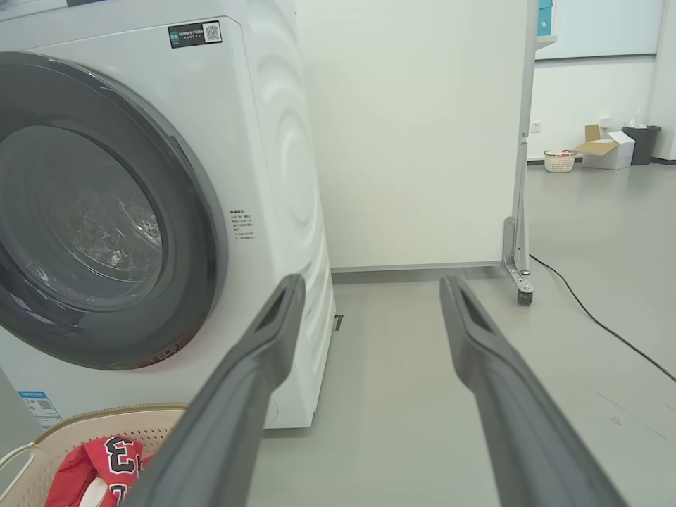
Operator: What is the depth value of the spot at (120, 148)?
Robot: The spot at (120, 148) sits about 46.9 centimeters away.
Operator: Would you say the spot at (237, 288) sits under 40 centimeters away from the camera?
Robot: No
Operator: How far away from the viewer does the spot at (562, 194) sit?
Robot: It's roughly 217.6 centimeters from the lens.
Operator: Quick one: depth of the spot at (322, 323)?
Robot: It's 86.7 centimeters away.
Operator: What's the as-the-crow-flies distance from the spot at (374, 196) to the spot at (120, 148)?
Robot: I'd say 77.8 centimeters.
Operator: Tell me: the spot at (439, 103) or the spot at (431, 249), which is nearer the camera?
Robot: The spot at (439, 103), it seems.
